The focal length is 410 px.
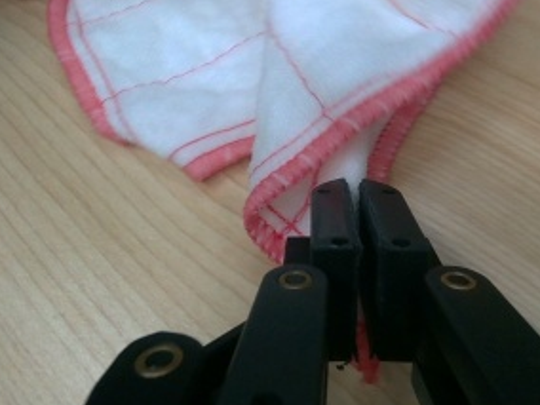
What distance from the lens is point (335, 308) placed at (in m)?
0.078

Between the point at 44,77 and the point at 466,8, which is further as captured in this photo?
the point at 44,77

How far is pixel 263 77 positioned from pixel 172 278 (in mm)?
70

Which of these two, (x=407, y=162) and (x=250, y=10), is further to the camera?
(x=250, y=10)

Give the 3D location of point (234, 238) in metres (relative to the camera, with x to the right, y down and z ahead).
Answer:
(-0.010, 0.011, 0.125)

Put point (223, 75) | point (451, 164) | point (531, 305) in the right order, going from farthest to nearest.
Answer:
point (223, 75) > point (451, 164) > point (531, 305)

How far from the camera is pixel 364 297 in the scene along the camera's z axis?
85 millimetres

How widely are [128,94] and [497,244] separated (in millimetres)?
135

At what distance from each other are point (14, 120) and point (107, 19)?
0.178 feet

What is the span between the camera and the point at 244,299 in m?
0.119

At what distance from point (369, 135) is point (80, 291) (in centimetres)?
9.6

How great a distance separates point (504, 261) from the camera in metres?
0.111

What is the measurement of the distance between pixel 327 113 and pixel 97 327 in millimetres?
88

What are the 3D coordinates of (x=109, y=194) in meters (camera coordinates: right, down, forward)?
(-0.052, -0.003, 0.141)

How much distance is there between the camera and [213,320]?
11.8 cm

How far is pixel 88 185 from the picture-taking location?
5.68 inches

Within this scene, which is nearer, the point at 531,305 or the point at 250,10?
the point at 531,305

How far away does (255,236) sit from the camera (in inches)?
4.29

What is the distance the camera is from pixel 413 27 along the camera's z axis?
13.2cm

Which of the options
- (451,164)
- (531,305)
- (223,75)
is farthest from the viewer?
(223,75)

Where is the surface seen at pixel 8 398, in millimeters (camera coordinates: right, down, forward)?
(-69, 52, 118)

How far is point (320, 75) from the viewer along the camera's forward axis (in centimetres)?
13.3

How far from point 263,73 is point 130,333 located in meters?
0.090
